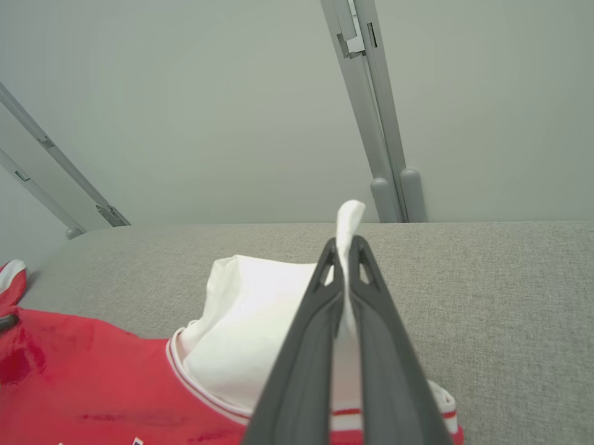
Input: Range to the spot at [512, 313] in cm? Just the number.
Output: 18.1
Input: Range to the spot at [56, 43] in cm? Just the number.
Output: 69.8
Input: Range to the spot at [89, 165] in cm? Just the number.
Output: 98.7
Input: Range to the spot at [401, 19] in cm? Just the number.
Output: 41.1
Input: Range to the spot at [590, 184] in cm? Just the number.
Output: 43.3
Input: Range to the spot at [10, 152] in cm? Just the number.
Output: 92.3
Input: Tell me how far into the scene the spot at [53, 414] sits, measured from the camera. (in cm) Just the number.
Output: 26.7
